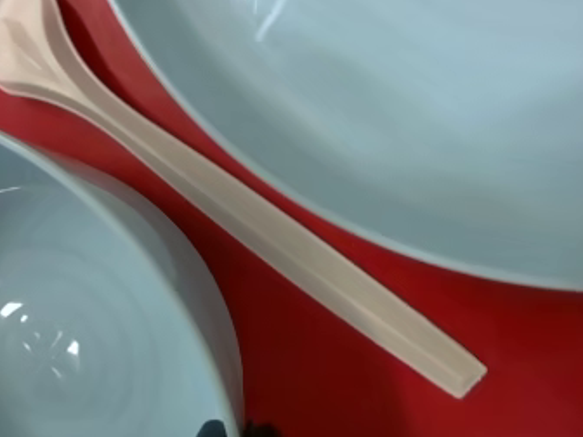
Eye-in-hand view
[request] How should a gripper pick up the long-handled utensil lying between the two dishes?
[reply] Close the jaws across the narrow width of its handle, near the middle, keeping clear of the dishes on either side.
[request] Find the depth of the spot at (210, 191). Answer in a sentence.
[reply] It's roughly 122 mm from the lens.
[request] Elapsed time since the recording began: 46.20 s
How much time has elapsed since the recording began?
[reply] 46.20 s
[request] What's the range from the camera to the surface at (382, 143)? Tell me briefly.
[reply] Depth: 109 mm.
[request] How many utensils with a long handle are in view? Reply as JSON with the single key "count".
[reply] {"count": 1}
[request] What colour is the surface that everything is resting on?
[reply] Red
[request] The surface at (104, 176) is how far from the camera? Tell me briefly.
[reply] Looks like 122 mm.
